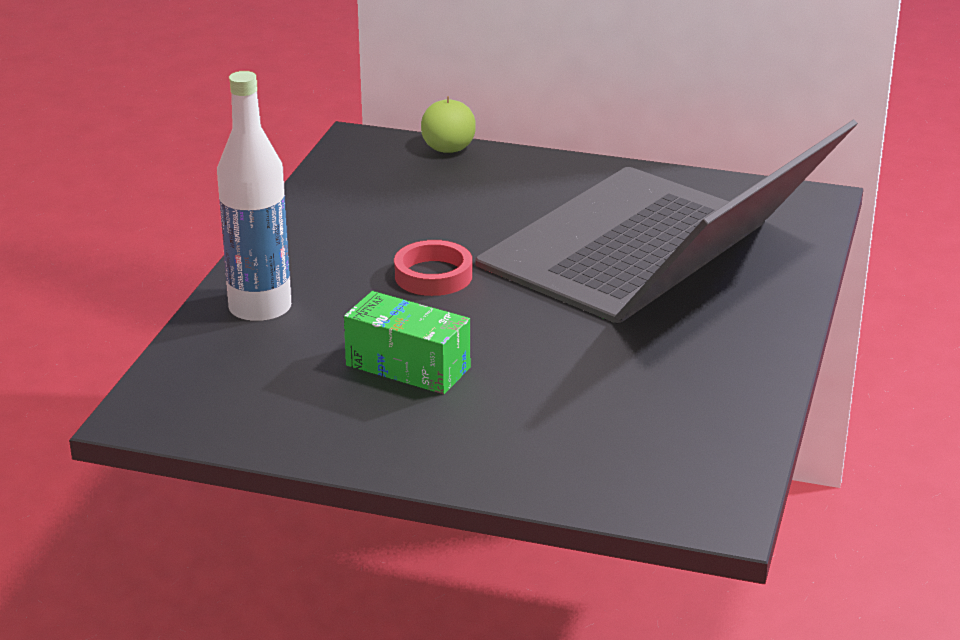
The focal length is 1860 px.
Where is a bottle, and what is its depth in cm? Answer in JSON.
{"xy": [252, 212], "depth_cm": 215.0}
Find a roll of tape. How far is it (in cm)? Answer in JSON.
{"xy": [437, 280], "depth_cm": 226.4}
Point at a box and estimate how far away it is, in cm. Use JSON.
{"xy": [407, 342], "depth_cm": 207.8}
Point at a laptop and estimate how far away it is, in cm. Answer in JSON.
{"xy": [638, 234], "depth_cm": 237.9}
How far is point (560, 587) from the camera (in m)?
2.740
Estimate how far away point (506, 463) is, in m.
1.977
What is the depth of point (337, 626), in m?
2.667
